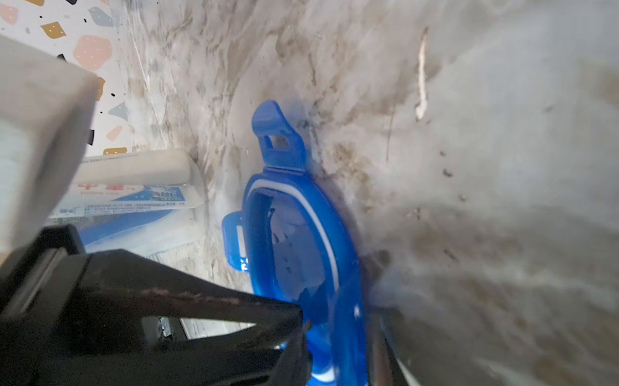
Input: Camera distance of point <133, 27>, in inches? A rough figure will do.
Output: 15 inches
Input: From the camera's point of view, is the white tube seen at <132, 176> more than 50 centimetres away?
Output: no
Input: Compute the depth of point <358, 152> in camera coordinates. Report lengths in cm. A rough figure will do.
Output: 9 centimetres
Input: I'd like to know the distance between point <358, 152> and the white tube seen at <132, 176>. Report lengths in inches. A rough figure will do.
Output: 8 inches
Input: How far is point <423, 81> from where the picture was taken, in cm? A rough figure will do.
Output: 7 centimetres
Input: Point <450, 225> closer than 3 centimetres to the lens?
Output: no
